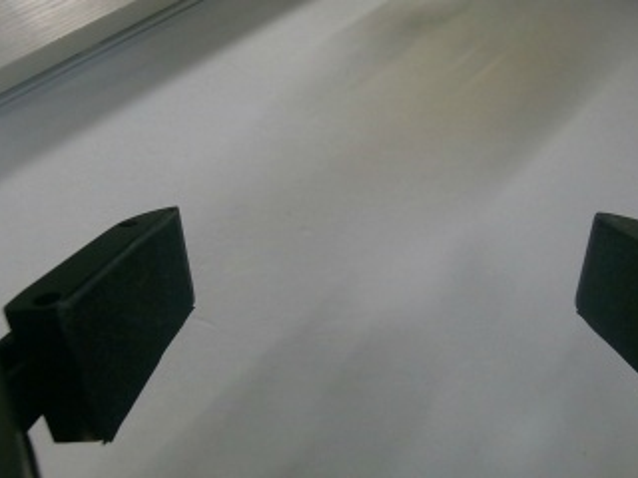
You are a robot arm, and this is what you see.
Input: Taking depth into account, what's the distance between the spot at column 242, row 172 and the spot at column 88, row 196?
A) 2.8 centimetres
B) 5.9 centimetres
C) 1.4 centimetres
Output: B) 5.9 centimetres
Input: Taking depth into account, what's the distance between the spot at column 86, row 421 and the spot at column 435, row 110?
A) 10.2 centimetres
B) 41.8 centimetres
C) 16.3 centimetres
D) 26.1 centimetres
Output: C) 16.3 centimetres
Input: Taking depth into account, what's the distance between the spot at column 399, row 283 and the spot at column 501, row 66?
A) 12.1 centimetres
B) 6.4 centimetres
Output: A) 12.1 centimetres
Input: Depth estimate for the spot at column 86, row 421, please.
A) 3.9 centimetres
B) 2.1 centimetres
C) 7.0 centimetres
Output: C) 7.0 centimetres
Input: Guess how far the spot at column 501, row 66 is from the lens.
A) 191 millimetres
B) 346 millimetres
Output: A) 191 millimetres
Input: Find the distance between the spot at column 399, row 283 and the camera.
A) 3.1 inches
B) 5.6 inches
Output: B) 5.6 inches
